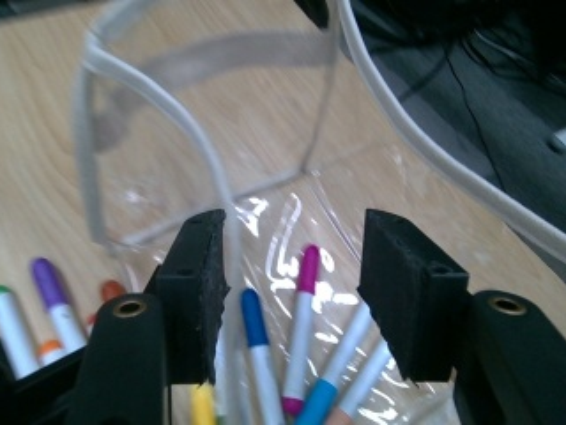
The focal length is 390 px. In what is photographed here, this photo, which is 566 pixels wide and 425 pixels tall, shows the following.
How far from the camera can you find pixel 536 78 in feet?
5.344

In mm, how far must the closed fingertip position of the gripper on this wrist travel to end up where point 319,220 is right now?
258

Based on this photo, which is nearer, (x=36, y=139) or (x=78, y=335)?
(x=78, y=335)

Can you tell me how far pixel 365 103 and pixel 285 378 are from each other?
12.60 inches

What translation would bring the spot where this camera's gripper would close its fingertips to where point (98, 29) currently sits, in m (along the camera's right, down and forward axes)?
(-0.083, -0.086, 0.050)

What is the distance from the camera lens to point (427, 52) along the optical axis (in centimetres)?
163.2

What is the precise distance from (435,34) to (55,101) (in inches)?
64.93

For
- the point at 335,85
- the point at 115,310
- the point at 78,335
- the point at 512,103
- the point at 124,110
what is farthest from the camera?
the point at 512,103

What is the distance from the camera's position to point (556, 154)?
144.6 centimetres

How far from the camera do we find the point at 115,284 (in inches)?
11.50

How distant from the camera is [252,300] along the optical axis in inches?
11.98

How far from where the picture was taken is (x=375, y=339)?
0.320 m

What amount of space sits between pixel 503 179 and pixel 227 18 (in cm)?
119.0

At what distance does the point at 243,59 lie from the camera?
0.255 meters

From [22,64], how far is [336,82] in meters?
0.356

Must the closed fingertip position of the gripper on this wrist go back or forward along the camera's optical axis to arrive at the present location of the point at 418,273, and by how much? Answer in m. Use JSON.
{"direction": "back", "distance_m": 0.038}

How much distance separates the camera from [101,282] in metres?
0.304

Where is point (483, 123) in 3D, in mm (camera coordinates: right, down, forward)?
(746, -333, 1472)

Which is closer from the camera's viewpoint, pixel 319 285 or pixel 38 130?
pixel 319 285

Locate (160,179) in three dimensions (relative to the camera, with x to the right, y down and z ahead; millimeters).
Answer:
(-117, -31, 361)

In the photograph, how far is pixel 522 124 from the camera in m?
1.499

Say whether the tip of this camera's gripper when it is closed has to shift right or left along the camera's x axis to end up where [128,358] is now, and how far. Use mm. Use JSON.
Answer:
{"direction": "left", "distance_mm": 25}

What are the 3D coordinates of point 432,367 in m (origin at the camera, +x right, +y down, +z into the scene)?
(0.029, 0.031, 0.077)

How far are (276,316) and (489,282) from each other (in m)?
0.204

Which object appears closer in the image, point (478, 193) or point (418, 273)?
point (418, 273)

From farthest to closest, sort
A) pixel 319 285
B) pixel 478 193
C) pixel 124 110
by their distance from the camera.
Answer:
pixel 319 285 → pixel 124 110 → pixel 478 193

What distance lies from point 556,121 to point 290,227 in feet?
5.317
